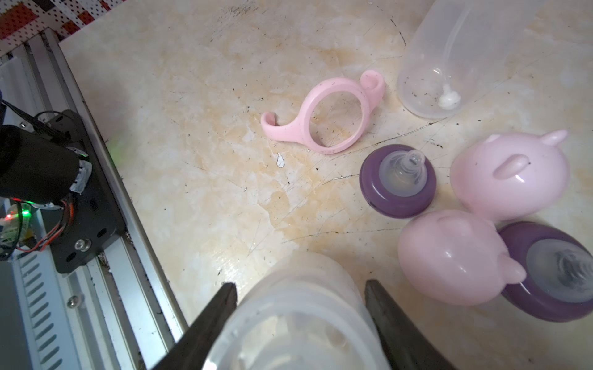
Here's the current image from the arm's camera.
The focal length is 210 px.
What's the 3D distance the point at (377, 329) to the point at (98, 190) in millimeters?
296 millimeters
What's the 3D distance the point at (71, 75) to the point at (380, 85) in millimeters?
442 millimeters
What's the 3D distance the point at (297, 347) to the point at (51, 359) in millimeters?
273 millimeters
At what distance from the camera does the point at (71, 75) appear in millimeters?
313 millimeters
For this image, determine the depth of the point at (98, 190). (Unit: millimeters)
229 millimeters
Check whether the point at (160, 284) lies at a greater depth than the point at (297, 347). Yes or no?
yes
